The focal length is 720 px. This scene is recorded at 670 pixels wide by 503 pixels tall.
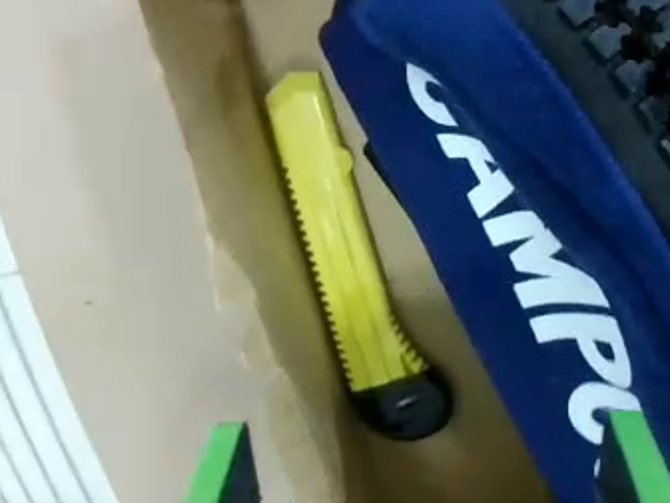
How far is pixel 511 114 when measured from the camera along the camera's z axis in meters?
0.135

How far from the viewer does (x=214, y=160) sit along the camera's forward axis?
20.3 cm

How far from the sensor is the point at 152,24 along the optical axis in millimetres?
180

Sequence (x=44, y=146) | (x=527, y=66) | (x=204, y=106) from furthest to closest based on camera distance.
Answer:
(x=44, y=146) → (x=204, y=106) → (x=527, y=66)

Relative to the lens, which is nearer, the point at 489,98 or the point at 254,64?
the point at 489,98

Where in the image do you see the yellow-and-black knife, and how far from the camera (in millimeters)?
[345,266], 269 millimeters

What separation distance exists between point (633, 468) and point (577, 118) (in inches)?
2.60

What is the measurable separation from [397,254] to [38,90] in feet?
0.538

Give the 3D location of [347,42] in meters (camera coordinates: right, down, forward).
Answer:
(0.003, -0.051, 0.174)

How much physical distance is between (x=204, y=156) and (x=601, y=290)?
0.111m

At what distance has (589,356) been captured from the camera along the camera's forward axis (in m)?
0.160

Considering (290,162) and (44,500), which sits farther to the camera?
(44,500)

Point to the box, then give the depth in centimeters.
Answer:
[220,80], 22.2 centimeters

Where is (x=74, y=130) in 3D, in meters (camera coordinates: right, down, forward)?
(-0.109, -0.049, 0.285)

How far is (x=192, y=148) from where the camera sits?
0.627ft

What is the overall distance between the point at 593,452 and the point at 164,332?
0.189 meters

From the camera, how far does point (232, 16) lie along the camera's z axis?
247 mm

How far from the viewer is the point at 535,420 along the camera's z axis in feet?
0.622

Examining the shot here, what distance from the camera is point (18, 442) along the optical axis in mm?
510
